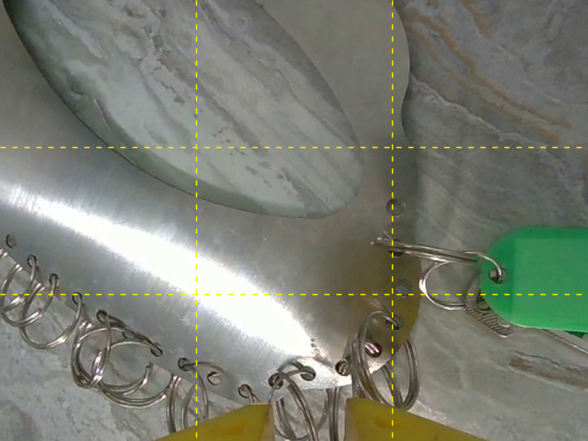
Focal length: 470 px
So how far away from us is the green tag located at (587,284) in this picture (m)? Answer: about 0.095 m
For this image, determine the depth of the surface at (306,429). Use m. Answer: about 0.127 m
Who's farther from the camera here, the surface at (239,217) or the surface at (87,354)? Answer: the surface at (87,354)
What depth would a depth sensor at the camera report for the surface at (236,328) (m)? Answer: about 0.130 m
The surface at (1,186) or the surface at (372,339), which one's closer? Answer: the surface at (372,339)
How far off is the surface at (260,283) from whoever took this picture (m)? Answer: about 0.126 m
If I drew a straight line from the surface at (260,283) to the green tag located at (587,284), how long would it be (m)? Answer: about 0.077 m
